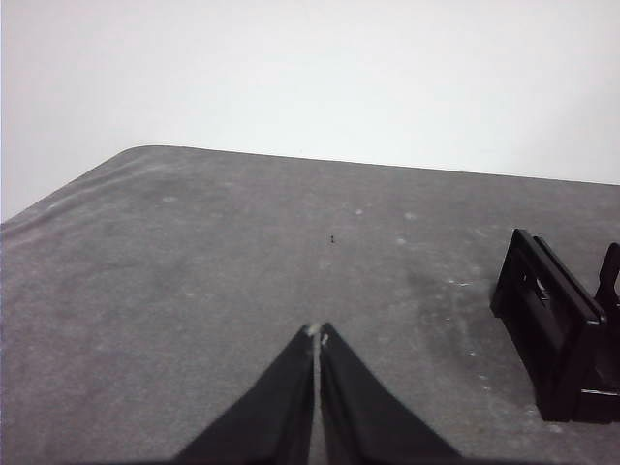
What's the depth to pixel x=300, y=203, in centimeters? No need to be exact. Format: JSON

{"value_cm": 57}

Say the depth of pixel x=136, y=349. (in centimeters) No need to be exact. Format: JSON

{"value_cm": 32}

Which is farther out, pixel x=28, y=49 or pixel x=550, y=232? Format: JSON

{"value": "pixel x=28, y=49"}

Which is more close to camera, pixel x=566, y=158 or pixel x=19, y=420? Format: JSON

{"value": "pixel x=19, y=420"}

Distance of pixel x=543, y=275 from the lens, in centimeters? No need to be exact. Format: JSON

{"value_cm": 31}

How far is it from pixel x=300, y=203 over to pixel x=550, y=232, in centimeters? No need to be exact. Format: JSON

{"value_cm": 31}

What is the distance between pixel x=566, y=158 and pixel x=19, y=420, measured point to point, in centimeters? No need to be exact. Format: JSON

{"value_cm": 77}

